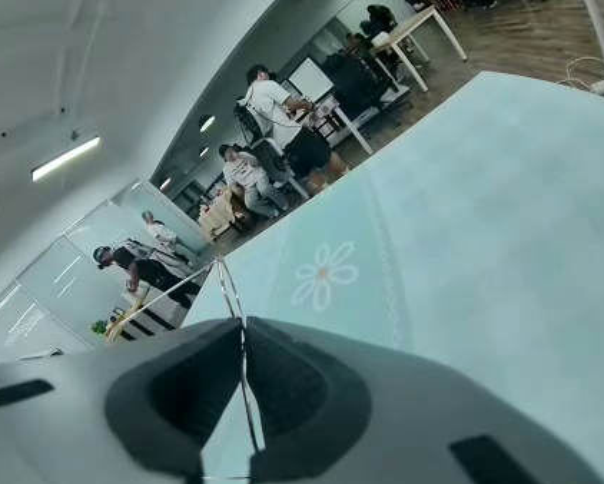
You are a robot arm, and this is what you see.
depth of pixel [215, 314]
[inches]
~23.9in
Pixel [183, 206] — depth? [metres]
~4.239m
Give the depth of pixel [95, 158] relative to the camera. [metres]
~2.791m
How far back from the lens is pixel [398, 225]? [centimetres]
~37.7cm
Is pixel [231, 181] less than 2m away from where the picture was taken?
no
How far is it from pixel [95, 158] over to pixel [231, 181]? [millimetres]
~3134mm
